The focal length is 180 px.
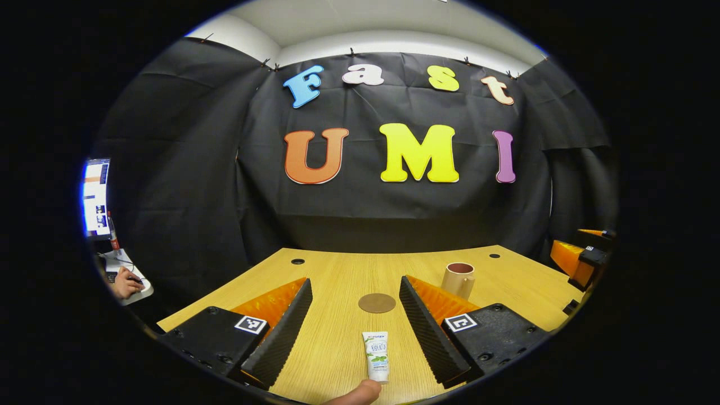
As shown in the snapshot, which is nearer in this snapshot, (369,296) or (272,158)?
(369,296)

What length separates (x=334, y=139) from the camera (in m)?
0.735

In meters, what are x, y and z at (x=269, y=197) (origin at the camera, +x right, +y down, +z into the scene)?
(-0.387, -0.046, 0.725)

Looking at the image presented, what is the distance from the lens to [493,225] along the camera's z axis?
68.6 centimetres

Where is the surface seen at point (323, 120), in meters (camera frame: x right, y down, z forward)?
(-0.161, -0.454, 0.742)

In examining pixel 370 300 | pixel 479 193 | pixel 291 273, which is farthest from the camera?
pixel 479 193

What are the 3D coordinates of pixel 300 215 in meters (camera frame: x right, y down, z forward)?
(-0.240, 0.045, 0.731)

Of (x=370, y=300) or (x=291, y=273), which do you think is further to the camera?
(x=291, y=273)

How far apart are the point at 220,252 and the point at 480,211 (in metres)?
1.190

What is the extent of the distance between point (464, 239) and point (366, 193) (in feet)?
1.684

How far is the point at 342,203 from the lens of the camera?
73.1 cm

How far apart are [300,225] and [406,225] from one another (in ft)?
1.490

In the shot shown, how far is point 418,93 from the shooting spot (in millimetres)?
697

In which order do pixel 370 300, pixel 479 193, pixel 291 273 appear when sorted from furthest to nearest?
pixel 479 193, pixel 291 273, pixel 370 300

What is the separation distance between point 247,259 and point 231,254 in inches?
3.59

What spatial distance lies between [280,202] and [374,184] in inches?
16.13

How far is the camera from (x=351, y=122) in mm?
739

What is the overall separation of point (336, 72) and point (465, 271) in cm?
117.0

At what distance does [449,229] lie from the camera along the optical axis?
0.718 metres

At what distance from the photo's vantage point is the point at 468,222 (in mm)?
701

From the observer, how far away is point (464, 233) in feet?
2.326

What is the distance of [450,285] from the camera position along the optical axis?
346 mm

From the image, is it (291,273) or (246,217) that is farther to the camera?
(246,217)
